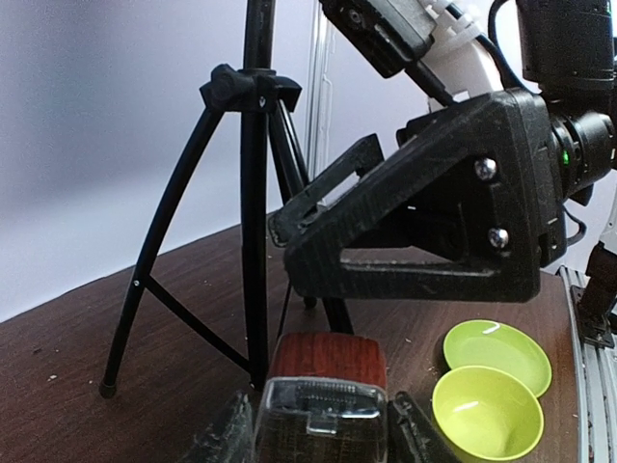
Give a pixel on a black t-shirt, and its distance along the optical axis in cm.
I don't see any black t-shirt in this image.
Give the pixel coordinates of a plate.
496,352
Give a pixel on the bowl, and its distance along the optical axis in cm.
487,415, 27 centimetres
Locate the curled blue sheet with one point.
I don't see any curled blue sheet in this image.
